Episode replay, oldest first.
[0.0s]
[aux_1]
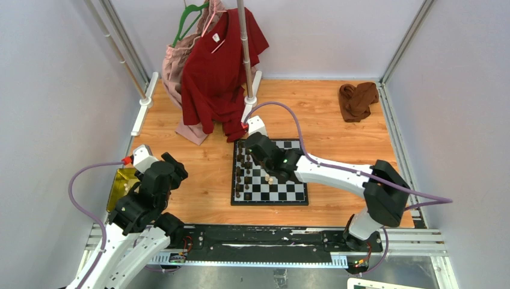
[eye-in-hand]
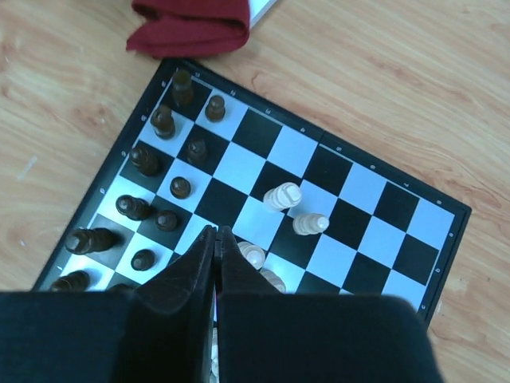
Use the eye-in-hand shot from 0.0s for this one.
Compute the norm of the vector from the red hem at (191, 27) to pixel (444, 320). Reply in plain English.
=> Going straight from the red hem at (191, 27) to pixel (444, 320) covers 31 centimeters.
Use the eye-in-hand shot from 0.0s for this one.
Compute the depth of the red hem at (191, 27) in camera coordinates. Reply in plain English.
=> The red hem at (191, 27) sits 25 centimeters from the camera.
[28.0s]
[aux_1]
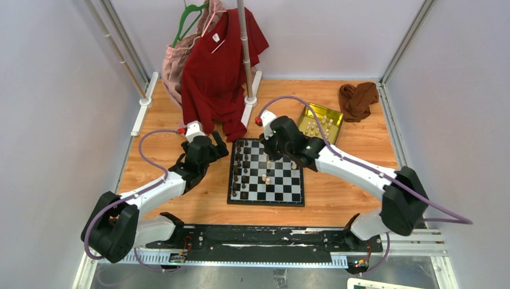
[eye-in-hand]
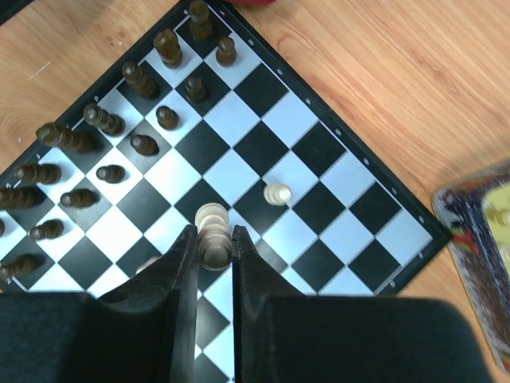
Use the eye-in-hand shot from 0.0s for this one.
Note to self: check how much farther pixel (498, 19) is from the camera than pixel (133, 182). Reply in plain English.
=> Pixel (498, 19) is more remote from the camera than pixel (133, 182) by 9 centimeters.
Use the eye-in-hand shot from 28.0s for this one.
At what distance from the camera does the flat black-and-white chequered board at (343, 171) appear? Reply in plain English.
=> The distance from the camera to the flat black-and-white chequered board at (343, 171) is 27 centimeters.
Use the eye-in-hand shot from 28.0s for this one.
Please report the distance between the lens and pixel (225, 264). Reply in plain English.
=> By my estimate, pixel (225, 264) is 14 centimeters from the camera.
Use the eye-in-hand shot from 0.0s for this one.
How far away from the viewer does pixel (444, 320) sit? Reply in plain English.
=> Measured from the camera, pixel (444, 320) is 30 centimeters away.
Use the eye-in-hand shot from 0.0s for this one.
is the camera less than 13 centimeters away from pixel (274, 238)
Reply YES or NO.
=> NO
